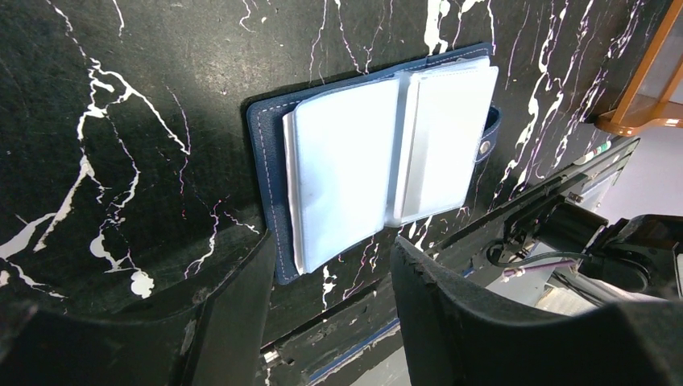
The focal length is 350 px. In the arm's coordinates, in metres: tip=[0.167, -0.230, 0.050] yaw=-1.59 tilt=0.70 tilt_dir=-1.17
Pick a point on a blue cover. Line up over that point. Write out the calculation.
Blue cover: at (266, 112)
Where the gripper would land: (299, 211)
Gap right in the image ≈ -0.009 m
Gap up in the image ≈ 0.049 m
Image right, in the arm's axes = (cos(yaw), sin(yaw)) = (cos(-1.59), sin(-1.59)) = (-0.019, -1.000)
Image up, in the arm's axes = (-sin(yaw), cos(yaw)) = (1.000, -0.019)
Move = gap right * image right + gap up * image up = -0.009 * (-0.019, -1.000) + 0.049 * (1.000, -0.019) = (0.049, 0.008) m
Target = tip + move = (0.167, -0.230) + (0.049, 0.008) = (0.216, -0.222) m
Distance to move = sqrt(0.049^2 + 0.008^2) = 0.050 m
Lined up before the move (within 0.02 m)? 0.050 >= 0.02, so no
